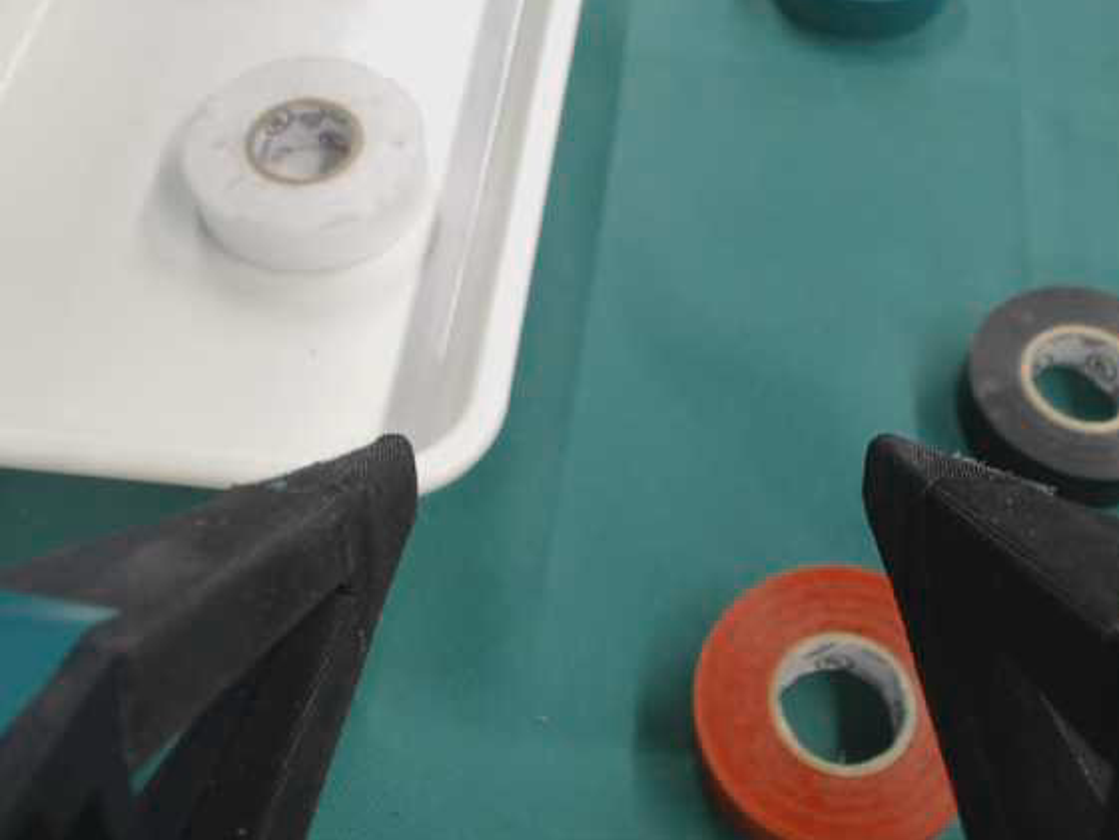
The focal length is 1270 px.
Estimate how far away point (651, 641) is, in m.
0.341
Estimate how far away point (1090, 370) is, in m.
0.382
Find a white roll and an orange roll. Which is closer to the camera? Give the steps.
White roll: at (306, 160), depth ≈ 41.9 cm
Orange roll: at (830, 705), depth ≈ 33.1 cm
Depths: 33.1 < 41.9
Answer: orange roll
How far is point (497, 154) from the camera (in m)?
0.415
